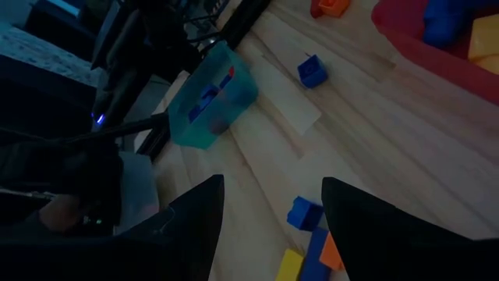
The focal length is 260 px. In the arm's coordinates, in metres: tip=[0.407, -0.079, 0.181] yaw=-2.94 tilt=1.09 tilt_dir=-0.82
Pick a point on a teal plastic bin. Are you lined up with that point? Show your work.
Teal plastic bin: pixel (196, 133)
Going straight down, the gripper lands at: (412, 235)
Gap right in the image ~ -0.285 m
Gap up in the image ~ 0.200 m
Image right, in the arm's axes = (cos(yaw), sin(yaw)) = (cos(-2.94), sin(-2.94)) = (-0.980, -0.200)
Image up, in the arm's axes = (-sin(yaw), cos(yaw)) = (0.200, -0.980)
Move = gap right * image right + gap up * image up = -0.285 * (-0.980, -0.200) + 0.200 * (0.200, -0.980) = (0.319, -0.139) m
Goal = tip + move = (0.407, -0.079) + (0.319, -0.139) = (0.726, -0.218) m
Distance to move = sqrt(0.319**2 + (-0.139)**2) = 0.348 m
Lined up (within 0.02 m)? 0.348 >= 0.02, so no
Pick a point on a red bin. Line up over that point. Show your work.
Red bin: pixel (398, 16)
Going straight down, the gripper lands at: (412, 235)
Gap right in the image ~ 0.056 m (measured parallel to the ground, though from here the point appears left of the landing spot)
Gap up in the image ~ 0.204 m
Image right, in the arm's axes = (cos(yaw), sin(yaw)) = (cos(-2.94), sin(-2.94)) = (-0.980, -0.200)
Image up, in the arm's axes = (-sin(yaw), cos(yaw)) = (0.200, -0.980)
Move = gap right * image right + gap up * image up = 0.056 * (-0.980, -0.200) + 0.204 * (0.200, -0.980) = (-0.014, -0.211) m
Goal = tip + move = (0.407, -0.079) + (-0.014, -0.211) = (0.393, -0.290) m
Distance to move = sqrt((-0.014)**2 + (-0.211)**2) = 0.211 m
Lined up already (within 0.02 m)? 0.211 >= 0.02, so no
